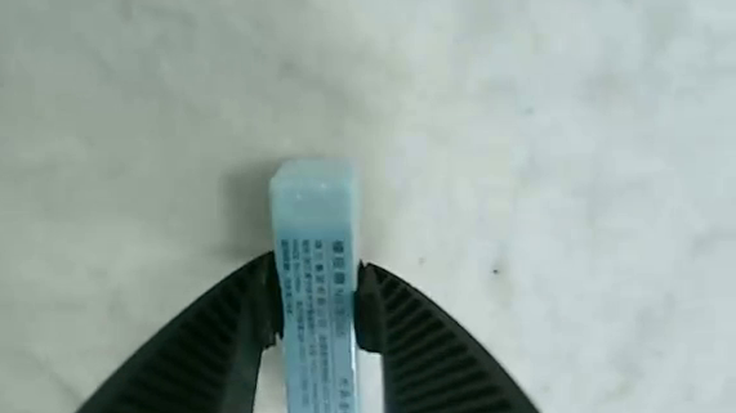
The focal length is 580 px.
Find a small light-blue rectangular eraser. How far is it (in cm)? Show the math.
Pixel: (312, 223)
Opposite edges: (282, 303), (351, 302)
Apparent span = sqrt((351 - 282)**2 + (303 - 302)**2) = 69 px
Physical span ~ 1.5 cm
Distance from the camera = focal length * physical span / apparent span = 580 * 1.5 / 69 = 12.6 cm
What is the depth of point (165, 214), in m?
0.128
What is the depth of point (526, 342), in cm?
13.8
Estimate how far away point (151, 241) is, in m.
0.130
